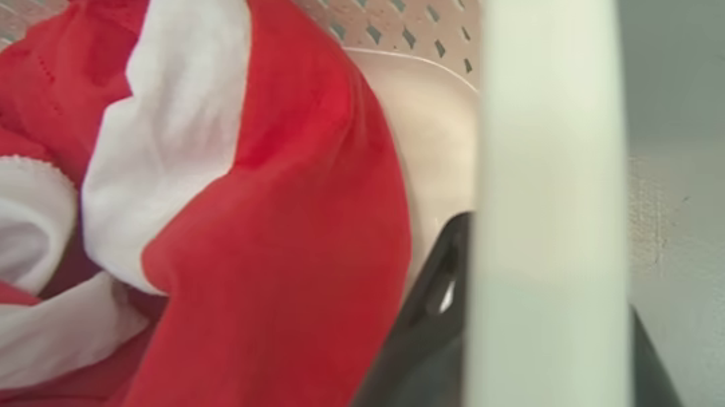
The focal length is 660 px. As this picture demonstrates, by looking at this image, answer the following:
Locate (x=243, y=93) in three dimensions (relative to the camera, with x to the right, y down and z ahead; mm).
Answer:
(-31, -30, 194)

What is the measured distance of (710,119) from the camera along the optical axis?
0.18 m

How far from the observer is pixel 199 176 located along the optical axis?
7.60 inches

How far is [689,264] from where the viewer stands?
0.578ft

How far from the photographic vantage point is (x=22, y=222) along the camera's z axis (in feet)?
0.57

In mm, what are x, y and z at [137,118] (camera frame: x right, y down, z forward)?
(-55, -21, 188)

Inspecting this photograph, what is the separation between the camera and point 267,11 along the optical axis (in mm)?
201

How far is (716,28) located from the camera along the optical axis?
0.18m

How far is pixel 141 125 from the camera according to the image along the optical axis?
7.45 inches

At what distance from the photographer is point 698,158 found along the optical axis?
7.08 inches

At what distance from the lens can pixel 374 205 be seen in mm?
194

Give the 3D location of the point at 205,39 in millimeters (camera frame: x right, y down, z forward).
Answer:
(-40, -43, 193)
